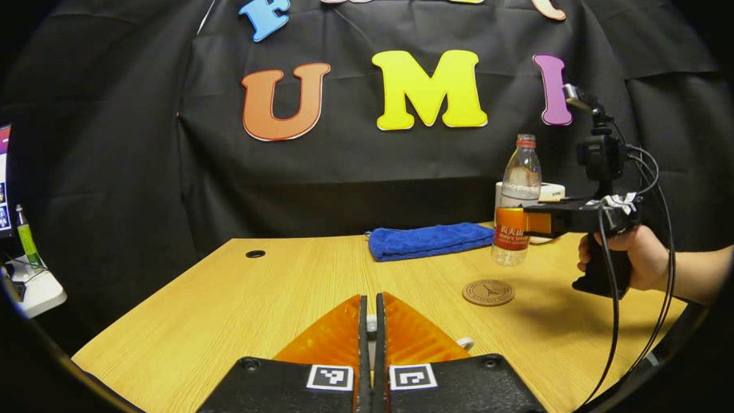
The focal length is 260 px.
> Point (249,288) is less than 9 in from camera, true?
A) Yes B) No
B
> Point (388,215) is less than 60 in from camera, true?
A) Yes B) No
A
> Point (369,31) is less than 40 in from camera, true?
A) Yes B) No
A
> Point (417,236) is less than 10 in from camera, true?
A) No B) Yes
A
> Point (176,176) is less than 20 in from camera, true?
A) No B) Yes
A
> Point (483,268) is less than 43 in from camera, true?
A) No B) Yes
B
